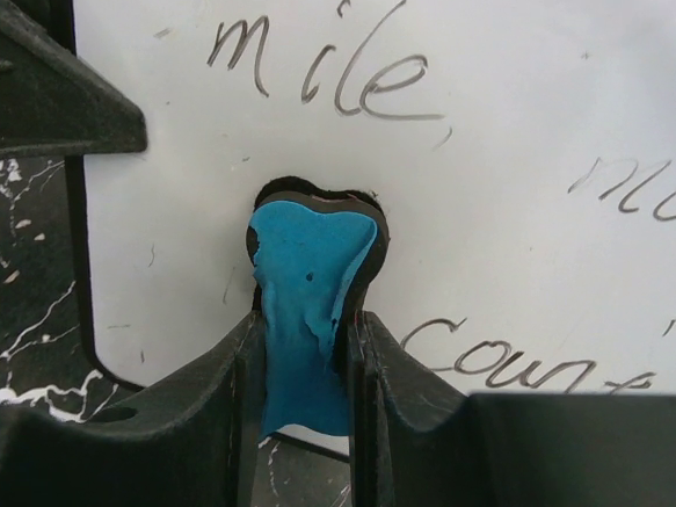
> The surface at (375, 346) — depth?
Relative to the camera, the surface at (375, 346) sits at a depth of 11.1 cm.
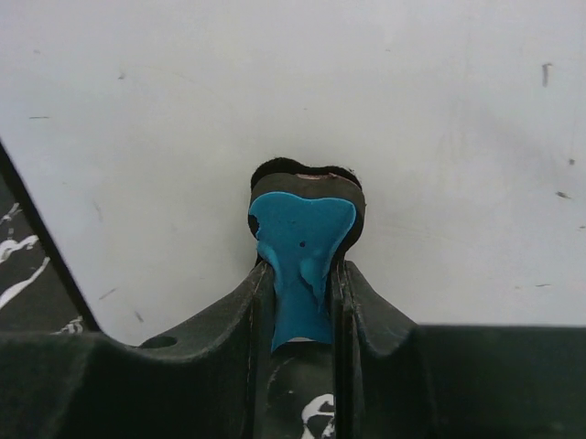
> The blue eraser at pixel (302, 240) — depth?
Relative to the camera, the blue eraser at pixel (302, 240) sits at a depth of 12.5 cm.
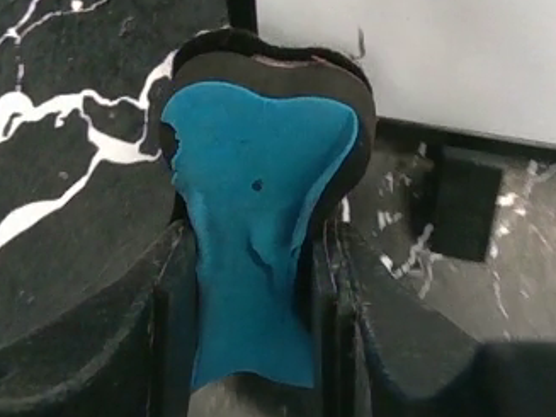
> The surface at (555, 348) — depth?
Relative to the camera, the surface at (555, 348) sits at a depth of 3.5 cm.
